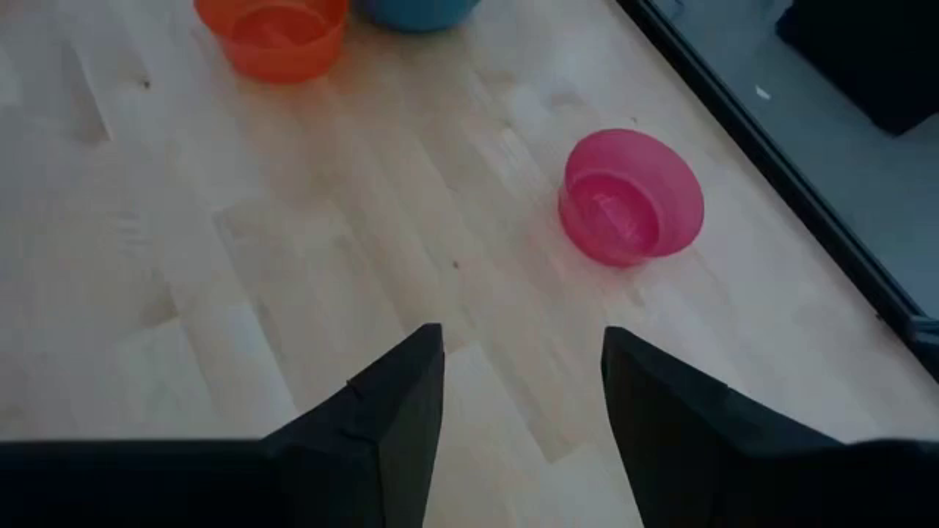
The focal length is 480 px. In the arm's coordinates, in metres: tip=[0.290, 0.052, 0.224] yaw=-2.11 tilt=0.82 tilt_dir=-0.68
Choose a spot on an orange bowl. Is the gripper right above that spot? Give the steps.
Orange bowl: at (272, 35)
Spot straight below the gripper: (436, 442)
Error right in the image: about -0.164 m
Error up in the image: about 0.341 m
Image right, in the arm's axes = (cos(yaw), sin(yaw)) = (cos(-2.11), sin(-2.11)) = (-0.513, -0.858)
Image up, in the arm's axes = (-sin(yaw), cos(yaw)) = (0.858, -0.513)
Move = error right * image right + error up * image up = -0.164 * (-0.513, -0.858) + 0.341 * (0.858, -0.513) = (0.377, -0.034) m
Target = tip + move = (0.290, 0.052) + (0.377, -0.034) = (0.667, 0.018) m
Length of the move = sqrt(0.377^2 + (-0.034)^2) = 0.379 m
Lined up (within 0.02 m)? 0.379 >= 0.02, so no
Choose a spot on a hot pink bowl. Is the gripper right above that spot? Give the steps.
Hot pink bowl: at (631, 197)
Spot straight below the gripper: (436, 442)
Error right in the image: about 0.167 m
Error up in the image: about 0.211 m
Image right, in the arm's axes = (cos(yaw), sin(yaw)) = (cos(-2.11), sin(-2.11)) = (-0.513, -0.858)
Image up, in the arm's axes = (-sin(yaw), cos(yaw)) = (0.858, -0.513)
Move = error right * image right + error up * image up = 0.167 * (-0.513, -0.858) + 0.211 * (0.858, -0.513) = (0.095, -0.252) m
Target = tip + move = (0.290, 0.052) + (0.095, -0.252) = (0.385, -0.200) m
Length of the move = sqrt(0.095^2 + (-0.252)^2) = 0.269 m
Lined up (within 0.02 m)? 0.269 >= 0.02, so no
